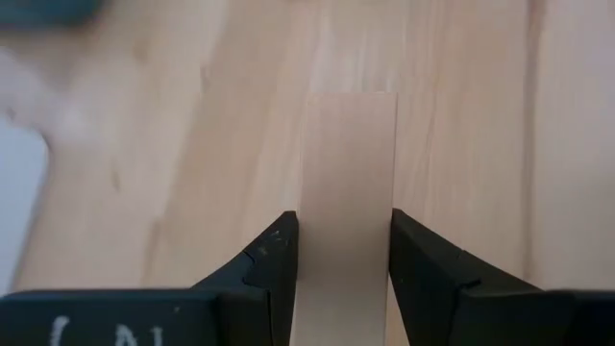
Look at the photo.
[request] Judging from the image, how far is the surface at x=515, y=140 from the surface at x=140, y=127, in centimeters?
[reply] roughly 21.2 centimeters
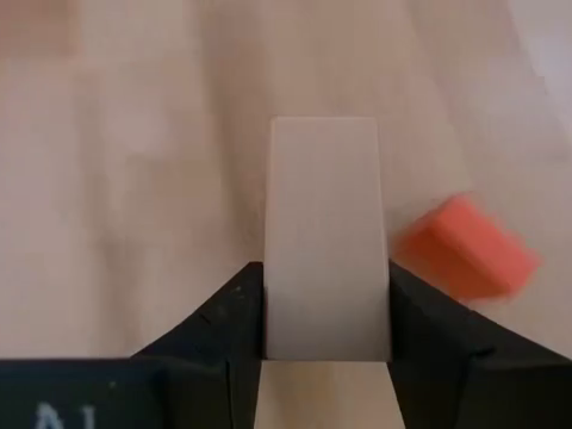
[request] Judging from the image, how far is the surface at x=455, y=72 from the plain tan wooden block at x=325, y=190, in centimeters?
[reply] roughly 11.1 centimeters
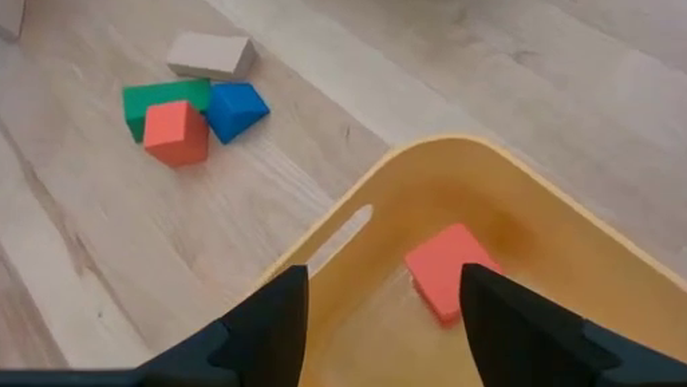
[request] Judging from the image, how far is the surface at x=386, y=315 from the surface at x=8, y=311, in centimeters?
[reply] roughly 25.4 centimeters
